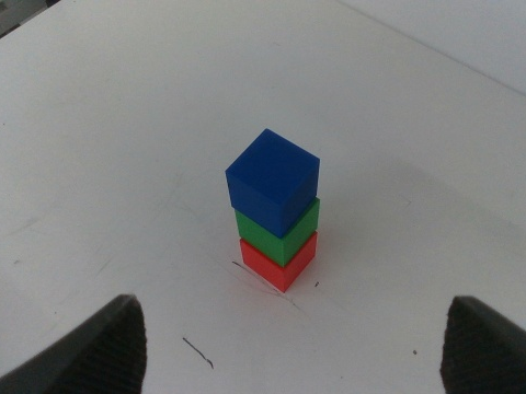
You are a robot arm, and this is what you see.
Operator: Which is closest to the pincers, the blue cube seen at (273, 171) or the green cube seen at (277, 247)?
Robot: the blue cube
